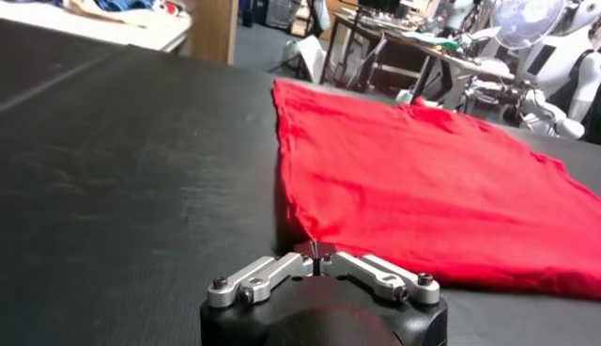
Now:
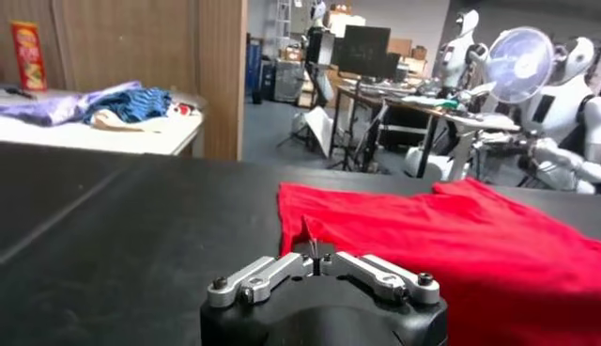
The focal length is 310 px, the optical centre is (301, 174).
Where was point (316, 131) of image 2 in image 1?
[308, 61]
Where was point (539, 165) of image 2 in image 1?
[523, 117]
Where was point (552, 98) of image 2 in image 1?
[553, 49]
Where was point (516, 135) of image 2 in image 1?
[508, 86]
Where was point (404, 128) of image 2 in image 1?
[397, 69]
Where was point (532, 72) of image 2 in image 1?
[542, 17]
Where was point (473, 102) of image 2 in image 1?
[472, 47]
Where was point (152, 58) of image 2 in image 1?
out of view
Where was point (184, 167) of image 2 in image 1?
[172, 63]
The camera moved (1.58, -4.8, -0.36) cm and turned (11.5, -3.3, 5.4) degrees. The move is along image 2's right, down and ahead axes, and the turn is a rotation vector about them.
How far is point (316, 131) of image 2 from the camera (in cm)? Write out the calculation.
Match in image 1: (308, 61)
Lens distortion: small
With the camera's turn undone = (308, 61) rotated by (-11.5, 3.3, -5.4) degrees = (318, 126)
Disparity in y = 126 - 131 = -5 px, too small to triangulate
Depth by eye ≈ 321.2 cm
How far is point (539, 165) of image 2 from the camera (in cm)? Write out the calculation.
Match in image 1: (523, 117)
Lens distortion: small
With the camera's turn undone = (523, 117) rotated by (-11.5, 3.3, -5.4) degrees = (542, 157)
Disparity in y = 157 - 165 = -8 px, too small to triangulate
Depth by eye ≈ 178.6 cm
